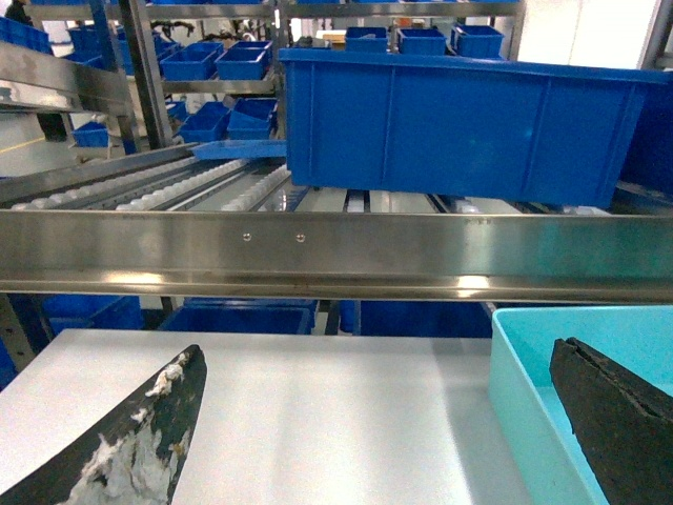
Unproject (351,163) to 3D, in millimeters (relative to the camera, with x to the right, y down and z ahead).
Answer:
(12, -135, 589)

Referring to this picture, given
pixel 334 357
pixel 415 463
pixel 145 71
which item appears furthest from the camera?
pixel 145 71

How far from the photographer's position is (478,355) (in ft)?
1.65

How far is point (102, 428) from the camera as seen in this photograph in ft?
0.23

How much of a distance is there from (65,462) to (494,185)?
1.953ft

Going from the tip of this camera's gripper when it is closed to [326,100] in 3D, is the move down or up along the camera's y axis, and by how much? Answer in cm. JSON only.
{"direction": "up", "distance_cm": 23.3}

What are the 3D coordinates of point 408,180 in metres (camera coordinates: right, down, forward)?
(0.091, -0.113, 0.594)

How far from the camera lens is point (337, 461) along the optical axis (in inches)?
15.38

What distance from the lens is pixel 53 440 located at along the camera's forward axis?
419 millimetres

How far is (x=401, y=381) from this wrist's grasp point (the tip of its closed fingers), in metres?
0.40

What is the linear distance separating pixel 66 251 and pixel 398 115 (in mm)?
427

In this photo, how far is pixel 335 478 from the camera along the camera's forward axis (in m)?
0.38

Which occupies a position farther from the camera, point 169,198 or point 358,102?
point 169,198

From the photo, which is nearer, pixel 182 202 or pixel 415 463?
pixel 415 463

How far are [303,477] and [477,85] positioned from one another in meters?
0.49

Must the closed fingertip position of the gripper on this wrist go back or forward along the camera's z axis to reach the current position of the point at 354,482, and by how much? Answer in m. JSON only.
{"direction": "forward", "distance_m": 0.272}

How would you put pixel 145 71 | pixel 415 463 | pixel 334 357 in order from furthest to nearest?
pixel 145 71
pixel 334 357
pixel 415 463

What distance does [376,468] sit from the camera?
38.3cm

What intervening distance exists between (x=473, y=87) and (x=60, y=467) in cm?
57.0

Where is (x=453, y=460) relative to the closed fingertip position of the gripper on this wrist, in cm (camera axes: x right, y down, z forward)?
(9.3, 16.1, 28.6)

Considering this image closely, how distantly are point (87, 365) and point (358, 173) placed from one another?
1.394 ft

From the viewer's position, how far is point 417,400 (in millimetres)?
451

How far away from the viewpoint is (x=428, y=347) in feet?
1.71

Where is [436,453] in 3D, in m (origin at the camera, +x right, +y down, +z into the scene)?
(0.087, 0.181, 0.393)

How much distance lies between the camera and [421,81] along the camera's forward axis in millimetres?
534
